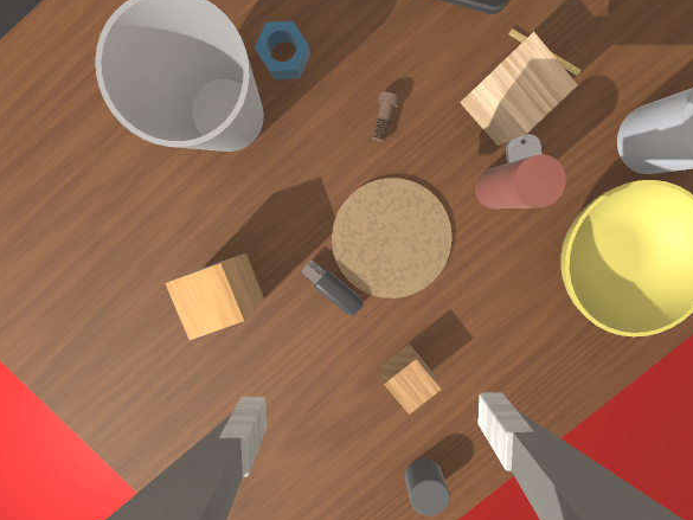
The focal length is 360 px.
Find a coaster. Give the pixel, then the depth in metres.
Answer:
(391, 238), 0.279 metres

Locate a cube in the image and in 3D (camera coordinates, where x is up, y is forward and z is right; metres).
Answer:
(409,379), at (-0.088, 0.266, 0.046)

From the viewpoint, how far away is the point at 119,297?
0.29 meters

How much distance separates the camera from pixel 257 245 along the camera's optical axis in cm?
28.3

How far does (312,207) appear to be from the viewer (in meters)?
0.28

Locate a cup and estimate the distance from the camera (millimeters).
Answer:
[178, 72], 236 millimeters

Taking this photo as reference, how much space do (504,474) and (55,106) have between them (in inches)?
18.15

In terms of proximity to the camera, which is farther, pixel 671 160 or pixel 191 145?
pixel 671 160

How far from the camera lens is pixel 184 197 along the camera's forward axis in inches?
10.93

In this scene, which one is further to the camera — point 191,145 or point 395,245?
point 395,245

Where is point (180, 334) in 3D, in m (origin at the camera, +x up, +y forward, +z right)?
(-0.059, 0.292, -0.132)

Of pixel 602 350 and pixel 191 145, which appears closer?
pixel 191 145

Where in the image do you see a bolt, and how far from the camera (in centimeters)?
(384, 114), 25.8 centimeters

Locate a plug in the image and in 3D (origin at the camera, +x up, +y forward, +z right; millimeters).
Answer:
(333, 288), at (-21, 273, -10)

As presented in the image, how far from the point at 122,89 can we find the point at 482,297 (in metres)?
0.28

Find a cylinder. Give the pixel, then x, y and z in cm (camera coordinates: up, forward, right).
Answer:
(521,184), at (4.6, 21.3, 10.6)

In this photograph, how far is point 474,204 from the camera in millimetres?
280

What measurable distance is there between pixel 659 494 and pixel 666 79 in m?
1.58

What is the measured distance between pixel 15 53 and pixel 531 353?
1.488 feet

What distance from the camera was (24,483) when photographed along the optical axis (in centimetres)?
120.2

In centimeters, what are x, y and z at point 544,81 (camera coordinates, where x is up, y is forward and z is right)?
(11.5, 22.5, 12.8)

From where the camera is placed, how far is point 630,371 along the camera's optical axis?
299mm

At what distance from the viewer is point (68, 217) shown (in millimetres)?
279
